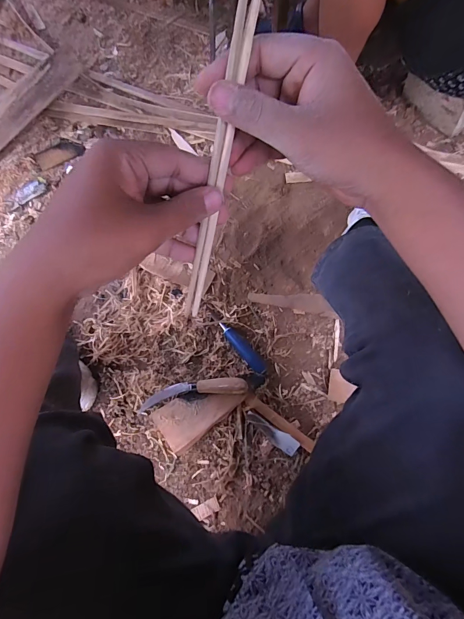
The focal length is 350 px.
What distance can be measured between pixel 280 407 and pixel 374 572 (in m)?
0.390

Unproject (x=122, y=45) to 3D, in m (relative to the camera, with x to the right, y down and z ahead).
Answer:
(-0.311, -0.748, 0.991)

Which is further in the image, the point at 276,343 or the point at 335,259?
the point at 276,343

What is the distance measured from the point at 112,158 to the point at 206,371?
518 millimetres

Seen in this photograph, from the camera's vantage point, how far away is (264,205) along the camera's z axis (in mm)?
814

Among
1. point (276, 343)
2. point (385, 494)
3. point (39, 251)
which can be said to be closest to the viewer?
point (39, 251)

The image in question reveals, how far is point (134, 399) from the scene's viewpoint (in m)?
0.667

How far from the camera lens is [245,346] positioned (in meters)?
0.691

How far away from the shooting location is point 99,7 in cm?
105.3

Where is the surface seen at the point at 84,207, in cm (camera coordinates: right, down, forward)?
(-8.5, -5.8, 20.0)

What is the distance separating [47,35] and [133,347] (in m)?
0.999

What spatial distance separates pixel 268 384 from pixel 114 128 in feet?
2.382

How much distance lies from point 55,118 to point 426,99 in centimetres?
91.4

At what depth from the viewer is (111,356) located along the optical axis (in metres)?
0.700

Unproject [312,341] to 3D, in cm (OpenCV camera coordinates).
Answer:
(15.8, 6.4, 70.9)

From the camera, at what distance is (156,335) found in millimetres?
710

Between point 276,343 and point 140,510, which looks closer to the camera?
point 140,510

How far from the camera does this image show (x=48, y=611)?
27.8 centimetres

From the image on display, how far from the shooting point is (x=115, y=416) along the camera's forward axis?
659 mm

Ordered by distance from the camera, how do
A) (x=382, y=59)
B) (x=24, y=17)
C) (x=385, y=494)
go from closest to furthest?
(x=385, y=494) < (x=382, y=59) < (x=24, y=17)

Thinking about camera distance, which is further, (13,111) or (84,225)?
(13,111)

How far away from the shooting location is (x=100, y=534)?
33.3 cm

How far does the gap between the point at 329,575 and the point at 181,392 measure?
0.411 metres
